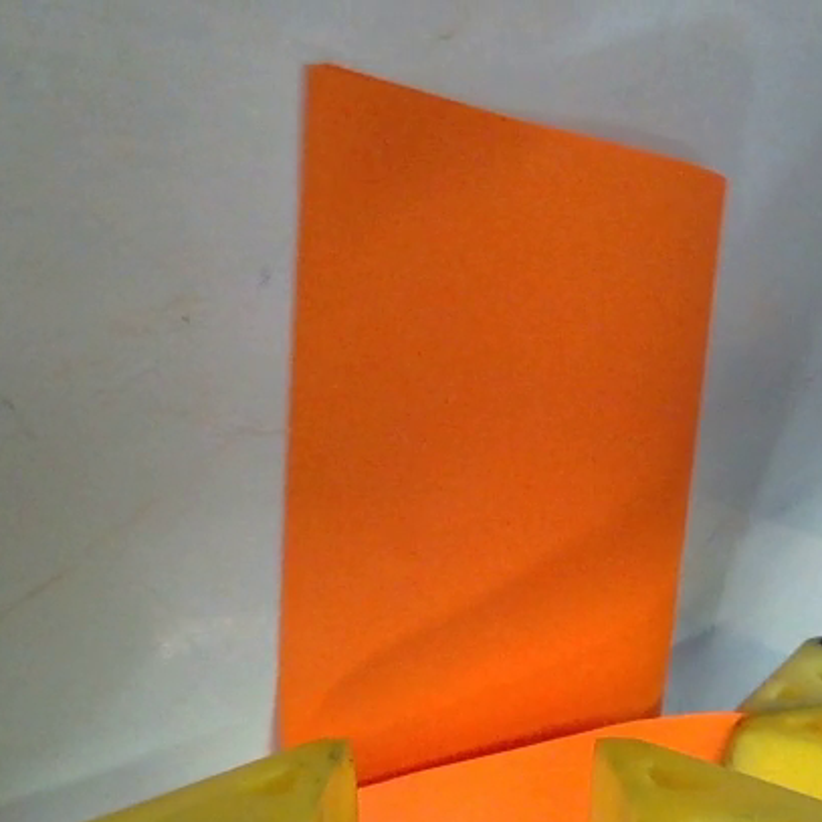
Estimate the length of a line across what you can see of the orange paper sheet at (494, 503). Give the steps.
Physical size ≈ 11.7 cm
Opposite edges: (481, 754), (516, 119)
Apparent size = √((516 − 481)² + (754 − 119)²) = 636 px
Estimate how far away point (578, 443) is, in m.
0.154
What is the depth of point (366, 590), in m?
0.123
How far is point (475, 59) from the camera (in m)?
0.108
